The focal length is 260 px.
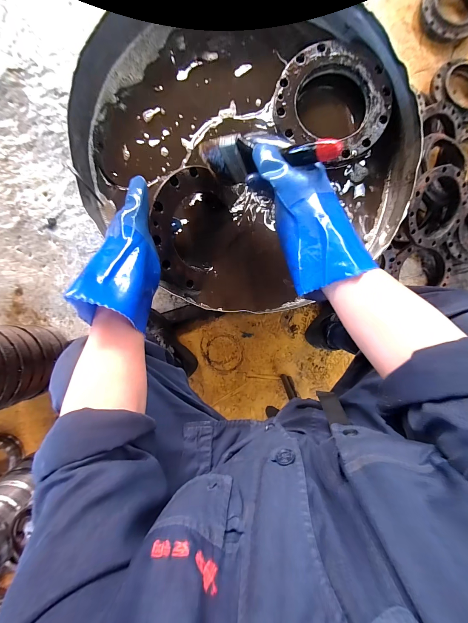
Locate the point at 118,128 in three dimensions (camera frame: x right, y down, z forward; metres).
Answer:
(-0.211, -0.332, 0.469)

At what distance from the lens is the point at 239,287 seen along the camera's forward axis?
1.573 feet

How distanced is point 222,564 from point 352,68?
708 mm

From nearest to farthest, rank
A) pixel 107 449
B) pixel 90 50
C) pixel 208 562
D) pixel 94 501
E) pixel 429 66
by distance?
pixel 208 562
pixel 94 501
pixel 107 449
pixel 90 50
pixel 429 66

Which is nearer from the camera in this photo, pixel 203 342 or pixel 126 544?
pixel 126 544

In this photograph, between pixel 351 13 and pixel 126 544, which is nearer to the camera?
pixel 126 544

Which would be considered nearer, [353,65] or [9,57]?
[353,65]

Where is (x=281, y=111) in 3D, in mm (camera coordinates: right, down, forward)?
(84, -354, 457)

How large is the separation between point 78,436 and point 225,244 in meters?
0.361

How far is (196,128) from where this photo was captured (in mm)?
479

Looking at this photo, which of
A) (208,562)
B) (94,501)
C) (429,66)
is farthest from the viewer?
(429,66)

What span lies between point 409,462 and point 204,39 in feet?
2.313

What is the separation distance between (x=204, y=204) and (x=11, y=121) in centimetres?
76.9

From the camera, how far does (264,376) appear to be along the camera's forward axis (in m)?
0.821

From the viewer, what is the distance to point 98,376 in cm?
30.1

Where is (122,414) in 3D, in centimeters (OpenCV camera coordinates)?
(-11.8, 10.9, 27.3)

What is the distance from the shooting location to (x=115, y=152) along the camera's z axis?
1.550ft

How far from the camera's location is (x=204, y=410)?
1.428ft

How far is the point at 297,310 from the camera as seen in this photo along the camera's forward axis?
32.33 inches

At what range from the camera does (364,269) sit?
289 millimetres

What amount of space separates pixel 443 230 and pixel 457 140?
30.8 cm

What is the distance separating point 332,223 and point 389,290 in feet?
0.330

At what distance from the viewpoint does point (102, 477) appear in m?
0.239
